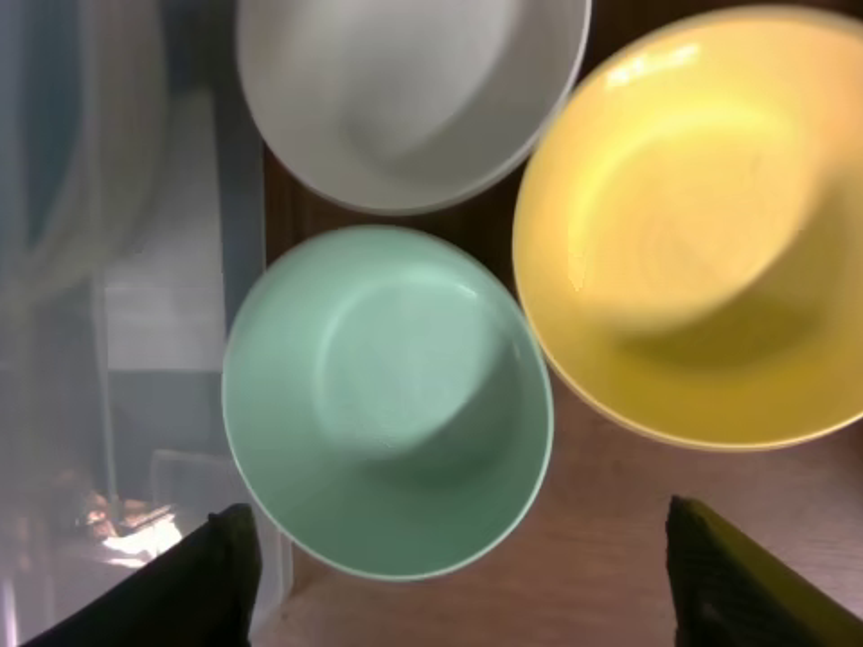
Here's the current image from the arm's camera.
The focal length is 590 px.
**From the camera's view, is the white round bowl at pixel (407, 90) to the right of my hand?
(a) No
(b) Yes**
(a)

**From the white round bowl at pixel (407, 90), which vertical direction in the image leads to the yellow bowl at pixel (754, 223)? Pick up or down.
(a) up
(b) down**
(b)

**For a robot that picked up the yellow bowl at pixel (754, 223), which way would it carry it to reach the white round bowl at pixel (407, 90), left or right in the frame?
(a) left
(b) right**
(a)

